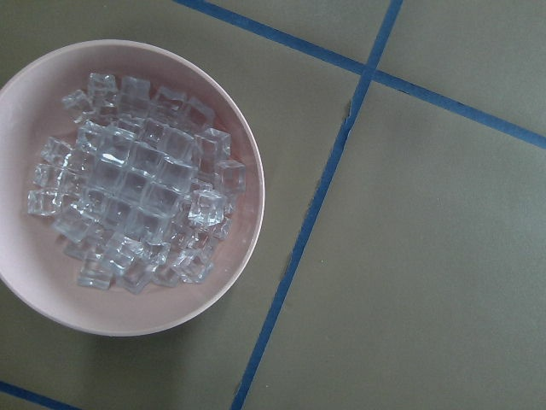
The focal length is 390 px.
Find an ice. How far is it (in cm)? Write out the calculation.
Position in the image: (55, 149)
Opposite edges: (49, 162), (61, 141)
Size in pixels = √((61 - 49)² + (162 - 141)²) = 24 px
Physical size ≈ 1.9 cm
Depth = focal length · physical size / size in pixels = 390 · 1.9 / 24 = 30.9 cm
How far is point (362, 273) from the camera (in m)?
0.374
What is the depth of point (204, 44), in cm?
35.3
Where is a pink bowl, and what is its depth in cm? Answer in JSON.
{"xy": [37, 271], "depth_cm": 30.4}
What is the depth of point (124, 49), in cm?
26.6
